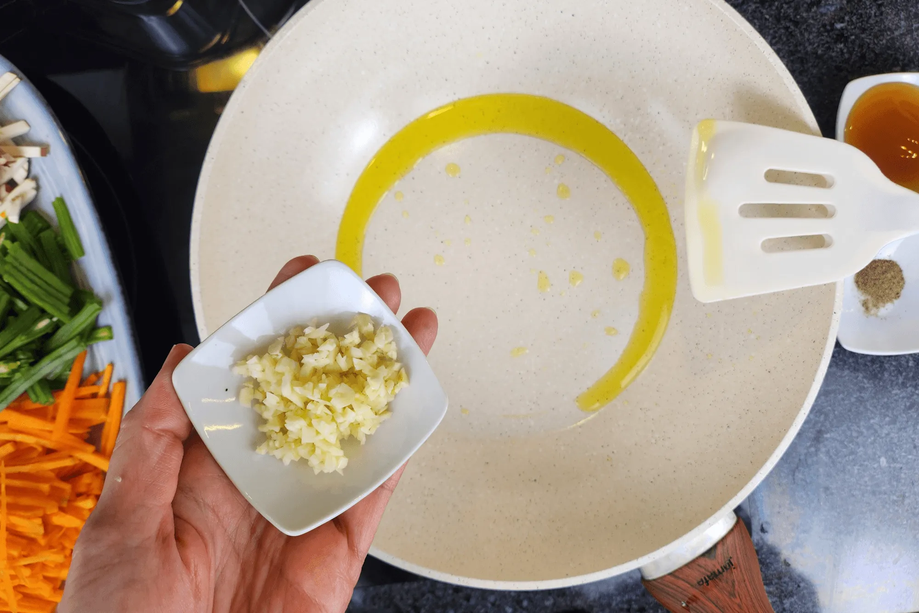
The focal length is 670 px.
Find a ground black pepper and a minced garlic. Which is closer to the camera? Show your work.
Ground black pepper: at (879, 284), depth: about 30.3 cm
Minced garlic: at (321, 391), depth: about 22.4 cm
Depths: 22.4 < 30.3
Closer: minced garlic
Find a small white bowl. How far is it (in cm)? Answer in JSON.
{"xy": [241, 422], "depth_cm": 23.7}
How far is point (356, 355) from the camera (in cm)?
23.0
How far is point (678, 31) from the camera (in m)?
0.303
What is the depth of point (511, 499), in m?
0.314
